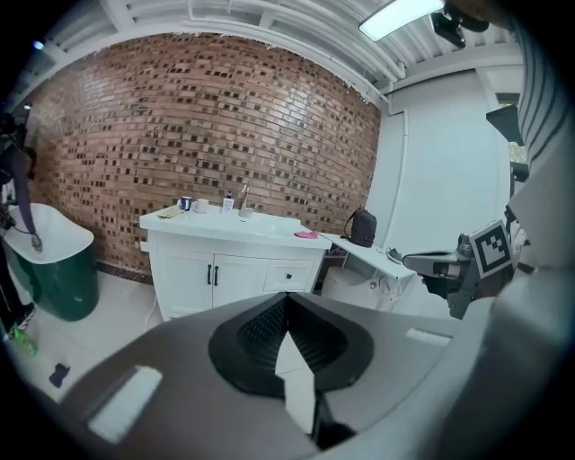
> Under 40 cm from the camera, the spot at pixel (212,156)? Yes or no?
no
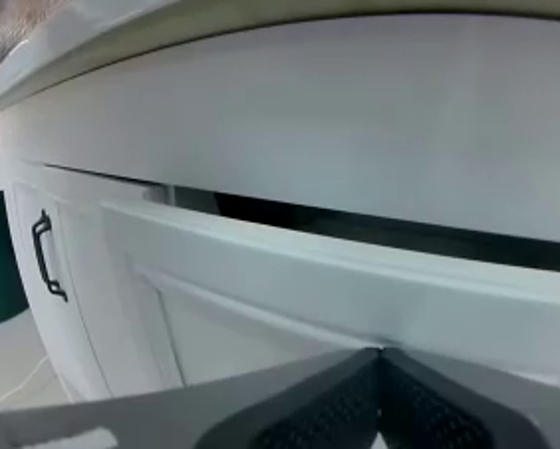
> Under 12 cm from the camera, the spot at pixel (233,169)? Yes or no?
no
